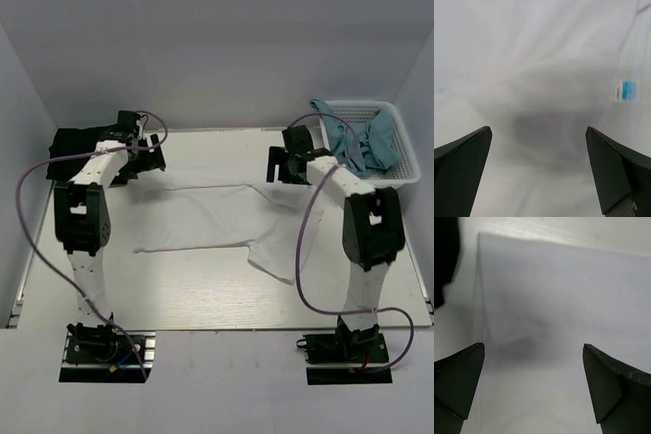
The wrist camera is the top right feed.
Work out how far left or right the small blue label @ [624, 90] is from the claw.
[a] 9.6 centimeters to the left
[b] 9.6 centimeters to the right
[b] 9.6 centimeters to the right
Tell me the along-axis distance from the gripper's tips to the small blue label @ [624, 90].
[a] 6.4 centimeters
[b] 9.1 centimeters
[a] 6.4 centimeters
